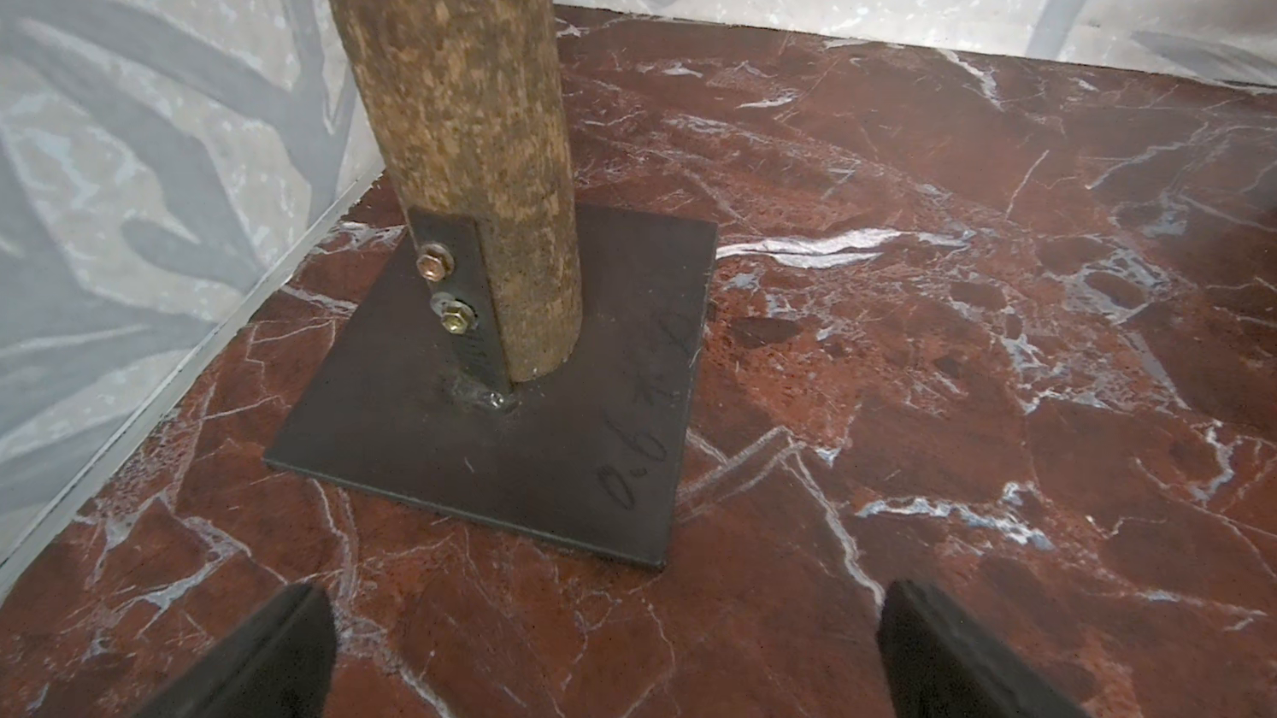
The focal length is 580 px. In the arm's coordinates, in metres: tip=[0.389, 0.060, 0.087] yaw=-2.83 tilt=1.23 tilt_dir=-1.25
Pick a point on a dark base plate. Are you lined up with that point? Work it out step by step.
Dark base plate: pixel (560, 465)
Spot straight below the gripper: (619, 710)
Error right in the image ≈ -0.017 m
Error up in the image ≈ 0.063 m
Image right, in the arm's axes = (cos(yaw), sin(yaw)) = (cos(-2.83), sin(-2.83)) = (-0.952, -0.307)
Image up, in the arm's axes = (-sin(yaw), cos(yaw)) = (0.307, -0.952)
Move = error right · image right + error up · image up = -0.017 · (-0.952, -0.307) + 0.063 · (0.307, -0.952) = (0.036, -0.055) m
Target = tip + move = (0.389, 0.060) + (0.036, -0.055) = (0.425, 0.005) m
Distance to move = √(0.036² + (-0.055)²) = 0.066 m
Lined up (within 0.02 m)? 0.066 ≥ 0.02, so no
